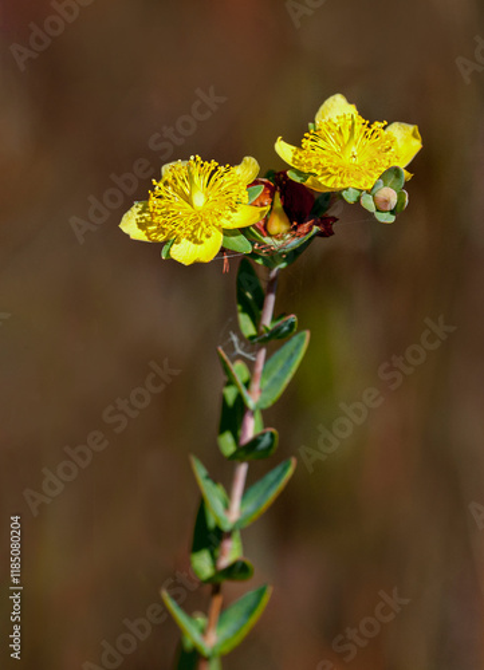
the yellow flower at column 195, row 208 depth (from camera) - 18.7 centimetres
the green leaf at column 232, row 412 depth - 17.9 centimetres
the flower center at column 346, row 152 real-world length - 1.8 centimetres
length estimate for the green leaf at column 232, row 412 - 1.6 centimetres
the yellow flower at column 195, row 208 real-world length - 2.4 centimetres
